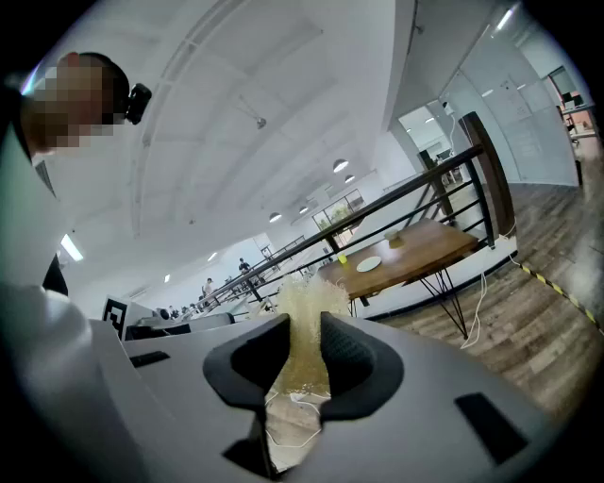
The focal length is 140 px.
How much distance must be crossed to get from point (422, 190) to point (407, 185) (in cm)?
184.9

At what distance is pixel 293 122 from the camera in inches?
118.61

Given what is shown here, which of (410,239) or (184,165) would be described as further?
(184,165)

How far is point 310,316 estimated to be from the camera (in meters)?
0.11

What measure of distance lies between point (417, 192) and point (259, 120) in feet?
10.09

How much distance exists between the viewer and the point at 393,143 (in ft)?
9.61

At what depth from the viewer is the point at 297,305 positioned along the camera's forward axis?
0.11 meters

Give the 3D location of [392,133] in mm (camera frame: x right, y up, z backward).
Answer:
(2202, 2774, -2729)

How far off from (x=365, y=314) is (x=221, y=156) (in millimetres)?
4127

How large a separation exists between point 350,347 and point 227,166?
14.071ft

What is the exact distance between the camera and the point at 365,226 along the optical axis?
258.7cm

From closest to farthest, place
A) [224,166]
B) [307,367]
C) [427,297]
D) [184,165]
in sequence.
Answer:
[307,367], [427,297], [184,165], [224,166]

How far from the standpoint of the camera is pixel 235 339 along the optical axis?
0.207 feet

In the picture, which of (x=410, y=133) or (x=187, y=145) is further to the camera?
(x=410, y=133)

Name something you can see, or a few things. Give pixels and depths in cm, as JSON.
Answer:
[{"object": "scrubber", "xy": [304, 297], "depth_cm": 11.1}]

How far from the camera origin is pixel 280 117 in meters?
2.71

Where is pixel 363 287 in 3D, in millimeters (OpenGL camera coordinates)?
(298, -221, -673)

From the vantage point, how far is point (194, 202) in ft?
11.38
